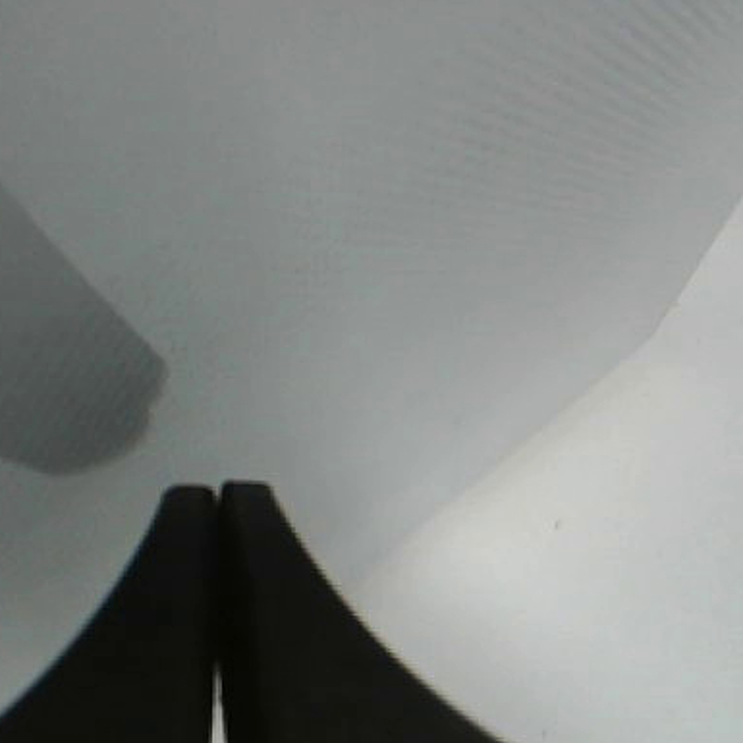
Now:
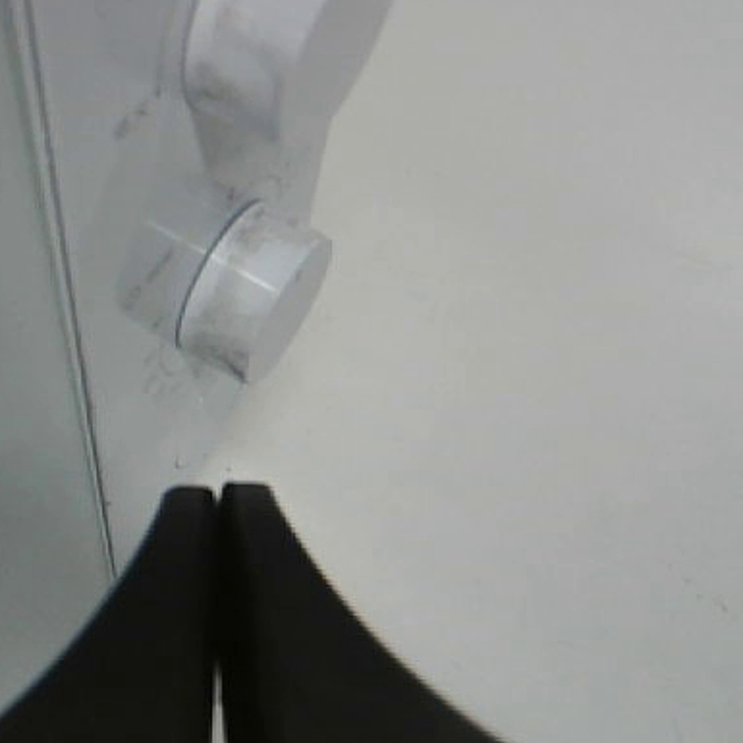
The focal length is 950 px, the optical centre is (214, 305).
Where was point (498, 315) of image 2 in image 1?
out of view
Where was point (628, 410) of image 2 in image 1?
out of view
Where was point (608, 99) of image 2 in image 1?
out of view
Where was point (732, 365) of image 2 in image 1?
out of view
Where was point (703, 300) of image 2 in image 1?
out of view
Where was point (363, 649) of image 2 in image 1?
on the gripper
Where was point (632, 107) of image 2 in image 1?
out of view
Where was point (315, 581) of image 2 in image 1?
on the gripper
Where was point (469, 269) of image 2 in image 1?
out of view
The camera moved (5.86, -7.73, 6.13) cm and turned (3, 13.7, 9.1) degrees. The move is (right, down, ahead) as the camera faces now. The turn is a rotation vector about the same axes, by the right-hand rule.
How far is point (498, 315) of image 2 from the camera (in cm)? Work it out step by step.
In image 1: out of view, so can't triangulate
Depth by eye ≈ 38.9 cm
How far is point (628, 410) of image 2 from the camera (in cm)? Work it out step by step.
In image 1: out of view, so can't triangulate
Depth by eye ≈ 36.7 cm
